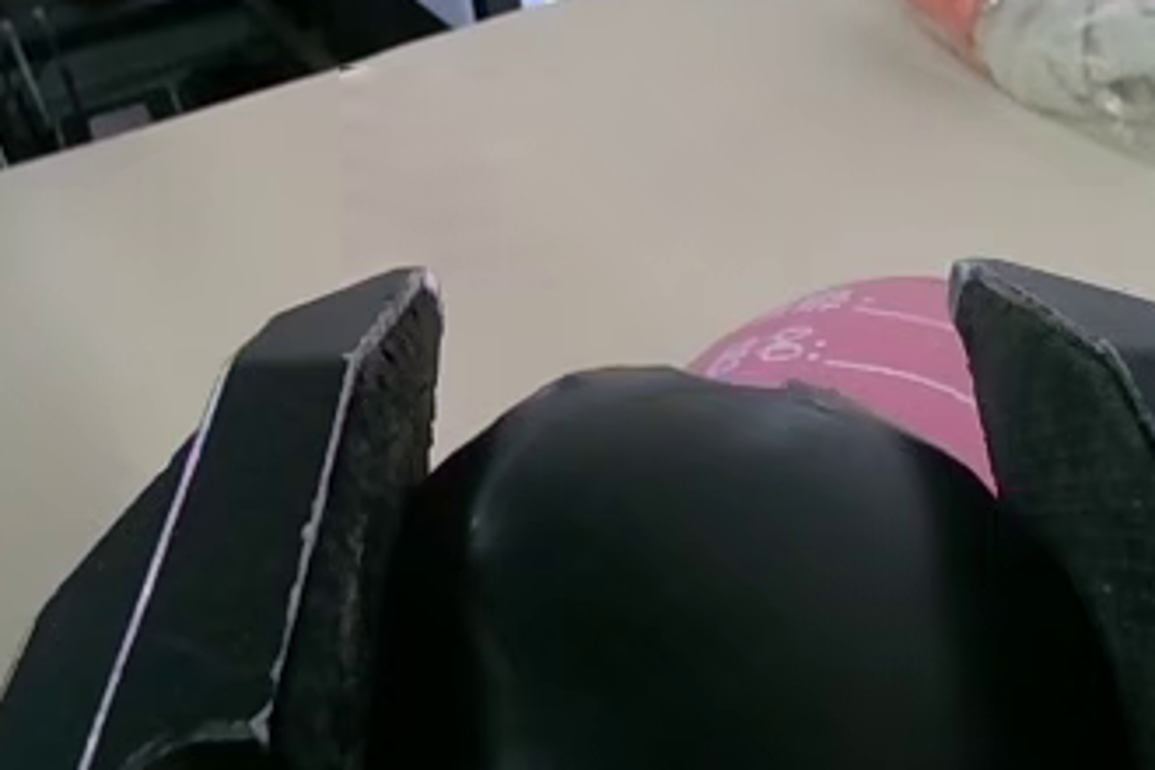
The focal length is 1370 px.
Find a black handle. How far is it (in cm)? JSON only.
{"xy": [722, 694], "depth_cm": 6.5}
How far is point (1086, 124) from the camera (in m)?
0.703
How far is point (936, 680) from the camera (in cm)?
6.7
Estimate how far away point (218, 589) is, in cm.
6.1
